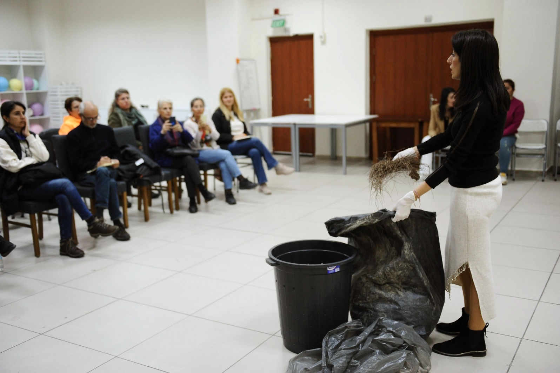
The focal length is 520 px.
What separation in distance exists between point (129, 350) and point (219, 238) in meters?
1.89

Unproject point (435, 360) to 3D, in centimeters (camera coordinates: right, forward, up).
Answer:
(72, 242, -80)

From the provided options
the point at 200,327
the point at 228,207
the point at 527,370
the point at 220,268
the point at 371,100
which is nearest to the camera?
the point at 527,370

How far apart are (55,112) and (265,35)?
4158 mm

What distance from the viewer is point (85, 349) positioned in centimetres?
265

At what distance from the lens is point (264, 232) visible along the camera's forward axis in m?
4.57

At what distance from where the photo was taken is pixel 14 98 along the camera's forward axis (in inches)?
362

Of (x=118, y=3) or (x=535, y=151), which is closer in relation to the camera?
(x=535, y=151)

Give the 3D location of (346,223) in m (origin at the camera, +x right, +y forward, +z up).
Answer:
(0.32, 2.51, -0.18)

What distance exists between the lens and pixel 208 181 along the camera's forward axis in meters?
7.09

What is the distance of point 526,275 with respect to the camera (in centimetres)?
341

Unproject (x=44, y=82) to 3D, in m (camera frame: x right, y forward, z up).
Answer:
(-4.40, 9.77, 1.94)

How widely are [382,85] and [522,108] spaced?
2.24 metres

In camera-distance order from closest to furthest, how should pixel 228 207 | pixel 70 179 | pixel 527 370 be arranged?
pixel 527 370 < pixel 70 179 < pixel 228 207

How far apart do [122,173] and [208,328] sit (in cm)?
232

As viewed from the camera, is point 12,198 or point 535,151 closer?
point 12,198

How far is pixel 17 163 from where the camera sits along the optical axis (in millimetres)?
3955

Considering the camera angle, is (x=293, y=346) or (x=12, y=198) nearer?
(x=293, y=346)

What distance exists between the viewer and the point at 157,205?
5727 millimetres

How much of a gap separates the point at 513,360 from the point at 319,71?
6.35 metres

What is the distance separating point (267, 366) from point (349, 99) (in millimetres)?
6124

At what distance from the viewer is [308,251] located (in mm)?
2707

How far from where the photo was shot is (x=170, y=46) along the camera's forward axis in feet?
30.2
